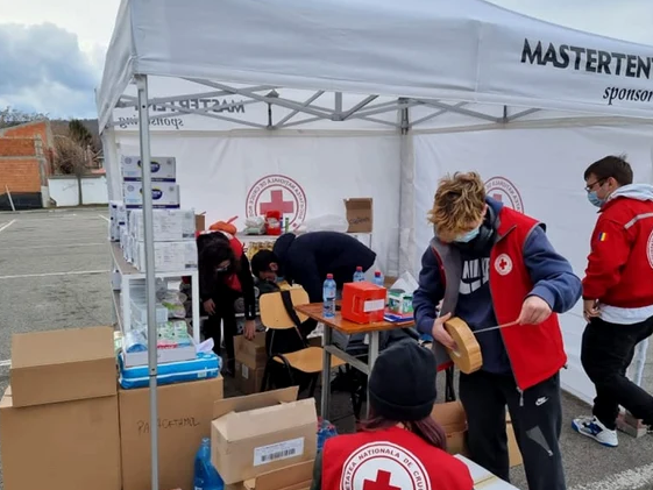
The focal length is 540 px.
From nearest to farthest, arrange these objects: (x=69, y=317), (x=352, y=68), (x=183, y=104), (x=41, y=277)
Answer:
(x=352, y=68)
(x=183, y=104)
(x=69, y=317)
(x=41, y=277)

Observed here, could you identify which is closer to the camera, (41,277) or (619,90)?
(619,90)

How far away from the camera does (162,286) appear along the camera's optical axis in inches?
134

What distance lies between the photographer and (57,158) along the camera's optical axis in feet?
122

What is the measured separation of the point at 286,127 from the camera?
5372 millimetres

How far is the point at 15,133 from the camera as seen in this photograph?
120ft

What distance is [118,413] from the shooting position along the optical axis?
2.32 meters

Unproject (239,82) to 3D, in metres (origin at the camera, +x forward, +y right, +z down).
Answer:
(2.01, -0.32, -0.59)

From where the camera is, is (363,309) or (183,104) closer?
(363,309)

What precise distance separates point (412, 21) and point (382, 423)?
1.69 meters

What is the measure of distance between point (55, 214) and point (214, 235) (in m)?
25.4

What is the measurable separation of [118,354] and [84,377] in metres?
0.38

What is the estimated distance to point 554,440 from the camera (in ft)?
6.22

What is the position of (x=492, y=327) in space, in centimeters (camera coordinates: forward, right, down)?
(190, 58, 29)

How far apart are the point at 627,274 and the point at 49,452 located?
2.72m

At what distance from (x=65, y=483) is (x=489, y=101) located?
2.45m

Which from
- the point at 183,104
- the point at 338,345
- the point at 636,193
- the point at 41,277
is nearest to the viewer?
the point at 636,193

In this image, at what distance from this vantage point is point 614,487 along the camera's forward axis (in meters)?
2.63

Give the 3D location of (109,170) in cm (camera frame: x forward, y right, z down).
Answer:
(489, -193, -66)

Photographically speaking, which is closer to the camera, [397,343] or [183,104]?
[397,343]

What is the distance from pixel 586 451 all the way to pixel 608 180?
1489mm

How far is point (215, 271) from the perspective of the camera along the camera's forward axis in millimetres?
3891

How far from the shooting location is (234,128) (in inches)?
206
